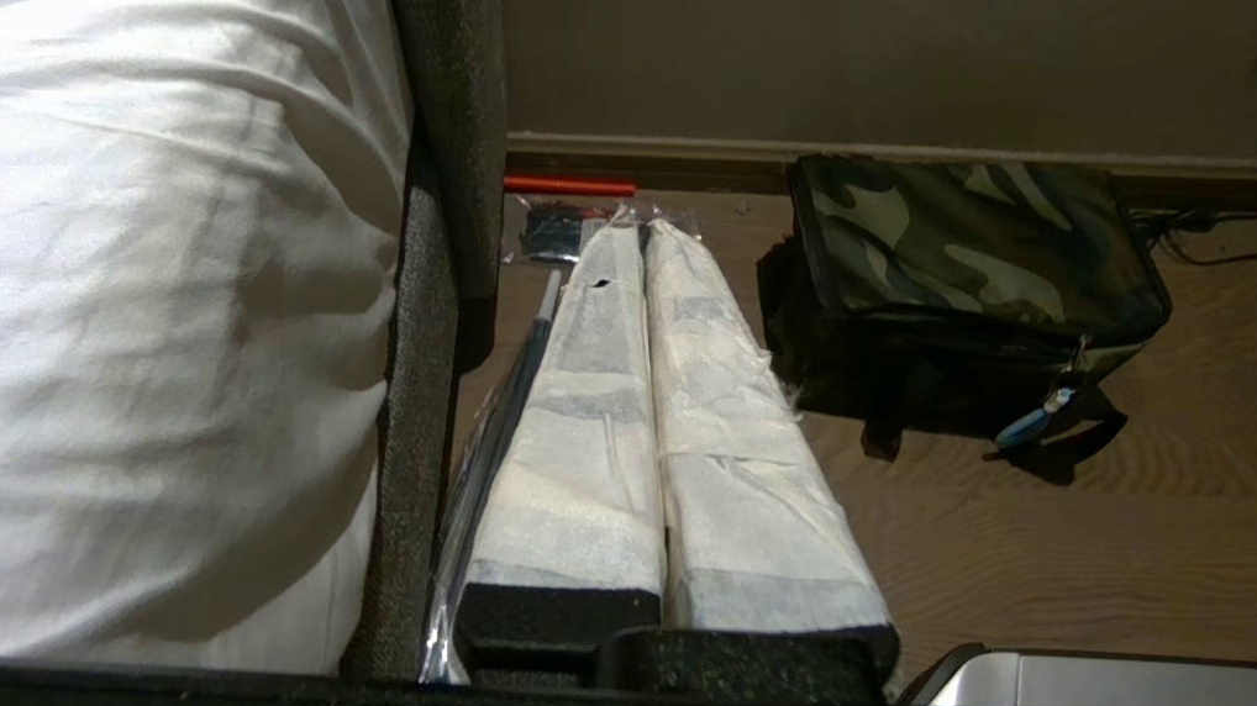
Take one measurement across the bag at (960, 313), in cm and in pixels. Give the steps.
Physical size: about 26.8 cm
Opposite edges: (944, 431), (981, 163)
Size in pixels = sqrt((981 - 944)^2 + (431 - 163)^2) = 271 px
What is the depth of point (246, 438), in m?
0.259
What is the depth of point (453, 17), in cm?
48.6
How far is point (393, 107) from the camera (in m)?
0.475
